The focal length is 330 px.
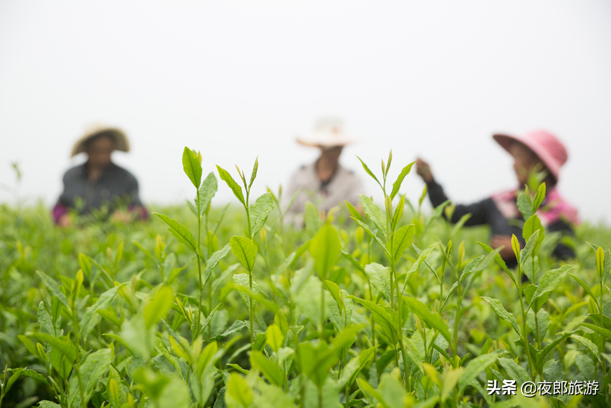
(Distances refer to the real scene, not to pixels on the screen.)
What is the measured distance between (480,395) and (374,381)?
42 centimetres

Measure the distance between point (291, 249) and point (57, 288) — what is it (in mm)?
1470

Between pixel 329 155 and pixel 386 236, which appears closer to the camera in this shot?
pixel 386 236

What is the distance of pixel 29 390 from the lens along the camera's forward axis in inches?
41.0

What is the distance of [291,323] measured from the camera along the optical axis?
2.17 ft

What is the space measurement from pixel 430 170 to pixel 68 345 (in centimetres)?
221

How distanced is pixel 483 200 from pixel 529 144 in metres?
0.86

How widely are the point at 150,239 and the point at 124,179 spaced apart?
3214 mm

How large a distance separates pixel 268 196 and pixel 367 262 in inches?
15.9

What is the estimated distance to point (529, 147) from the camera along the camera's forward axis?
114 inches

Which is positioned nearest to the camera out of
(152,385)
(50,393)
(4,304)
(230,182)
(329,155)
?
(152,385)

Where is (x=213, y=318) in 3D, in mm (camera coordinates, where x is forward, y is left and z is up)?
(782, 220, -272)

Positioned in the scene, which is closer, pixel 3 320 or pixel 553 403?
pixel 553 403

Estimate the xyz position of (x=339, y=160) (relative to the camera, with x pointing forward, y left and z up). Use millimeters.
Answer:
(4949, -507, 655)

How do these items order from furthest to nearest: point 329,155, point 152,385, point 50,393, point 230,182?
point 329,155, point 50,393, point 230,182, point 152,385

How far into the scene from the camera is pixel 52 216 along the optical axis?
3932mm

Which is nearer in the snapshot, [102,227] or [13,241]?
[13,241]

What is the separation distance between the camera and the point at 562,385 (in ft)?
2.37

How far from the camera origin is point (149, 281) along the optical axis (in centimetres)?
159

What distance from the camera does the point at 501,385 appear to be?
0.71 m

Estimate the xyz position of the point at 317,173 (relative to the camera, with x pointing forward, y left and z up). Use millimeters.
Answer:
(5000, -177, 458)

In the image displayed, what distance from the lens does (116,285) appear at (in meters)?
0.80

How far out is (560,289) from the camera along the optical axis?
1.32 meters
